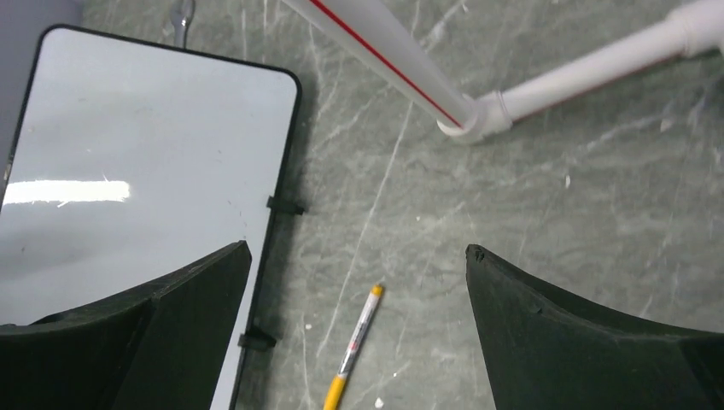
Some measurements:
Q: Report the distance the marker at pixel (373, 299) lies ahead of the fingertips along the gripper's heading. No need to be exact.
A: Roughly 8 cm
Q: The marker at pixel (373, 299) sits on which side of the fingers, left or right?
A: Right
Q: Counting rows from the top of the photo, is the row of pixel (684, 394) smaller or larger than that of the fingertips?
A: Larger
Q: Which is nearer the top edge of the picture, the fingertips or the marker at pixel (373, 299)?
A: The fingertips
